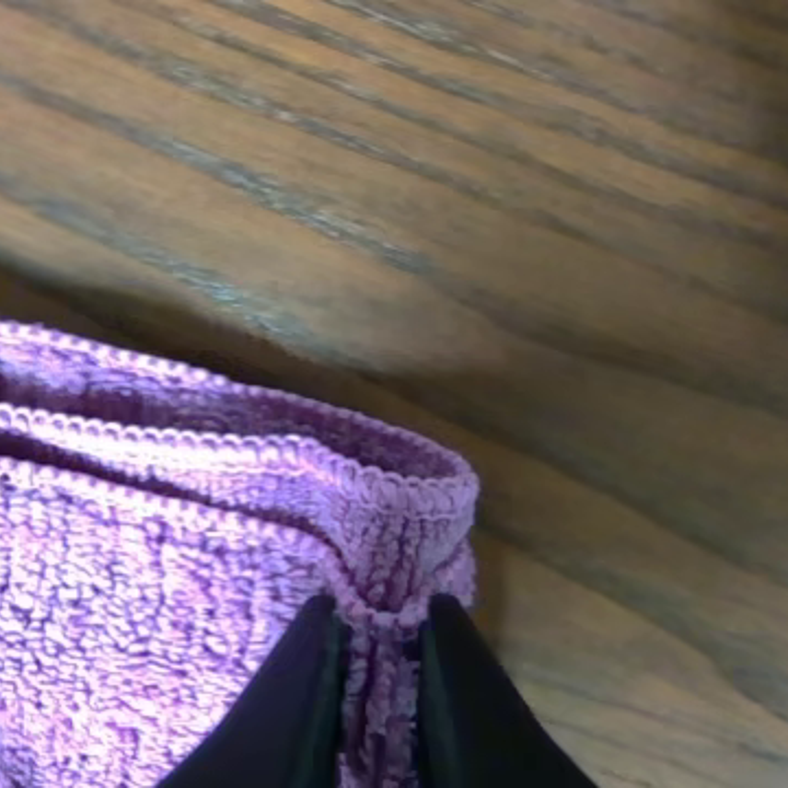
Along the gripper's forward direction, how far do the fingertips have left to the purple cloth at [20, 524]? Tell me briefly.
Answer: 1.6 cm in the pointing direction.
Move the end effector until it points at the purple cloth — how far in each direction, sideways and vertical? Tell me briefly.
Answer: Move the gripper 5.3 cm left and 0.9 cm up.
